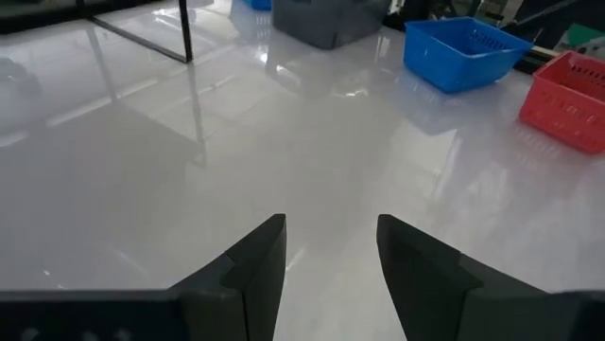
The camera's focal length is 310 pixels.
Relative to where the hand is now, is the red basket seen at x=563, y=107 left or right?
right

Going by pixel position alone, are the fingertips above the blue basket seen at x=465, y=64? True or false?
False.

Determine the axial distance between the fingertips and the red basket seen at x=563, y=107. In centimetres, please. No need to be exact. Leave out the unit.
26

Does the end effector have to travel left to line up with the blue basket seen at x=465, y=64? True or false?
False.

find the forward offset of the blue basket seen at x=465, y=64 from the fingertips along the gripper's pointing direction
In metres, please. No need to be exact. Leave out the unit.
0.31

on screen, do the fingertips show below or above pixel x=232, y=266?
Above.

